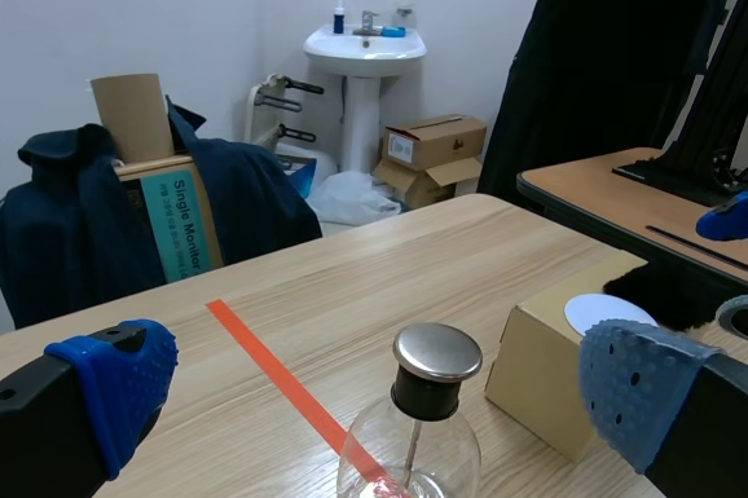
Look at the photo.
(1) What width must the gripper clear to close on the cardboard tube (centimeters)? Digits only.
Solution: 7.6
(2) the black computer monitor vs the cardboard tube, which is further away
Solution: black computer monitor
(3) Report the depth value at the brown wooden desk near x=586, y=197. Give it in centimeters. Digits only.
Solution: 85.8
